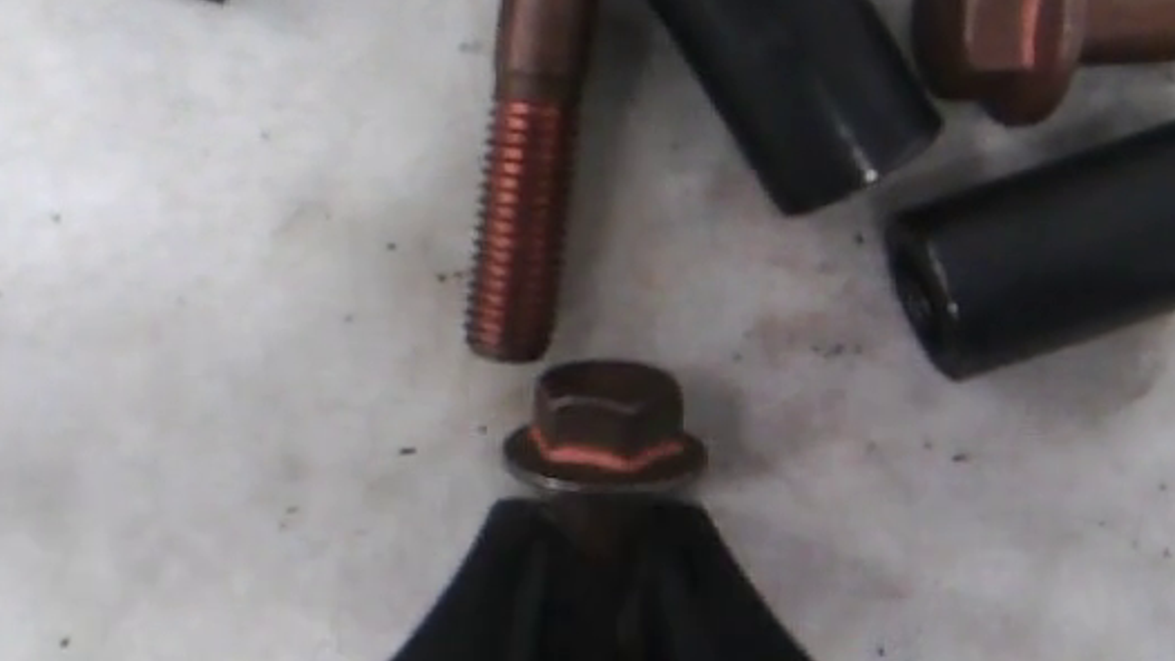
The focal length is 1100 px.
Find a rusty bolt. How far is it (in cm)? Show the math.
Location: (608, 418)
Edge pixels: (605, 362), (605, 490)
Size in the image = 490 − 362 = 128 px
Actual size ≈ 1.3 cm
Depth = focal length × actual size ÷ size in the image = 1100 × 1.3 ÷ 128 = 11.2 cm
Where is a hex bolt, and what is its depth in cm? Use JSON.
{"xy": [1010, 10], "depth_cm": 9.9}
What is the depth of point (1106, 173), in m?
0.10
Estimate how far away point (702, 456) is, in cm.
11.0
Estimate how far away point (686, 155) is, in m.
0.11
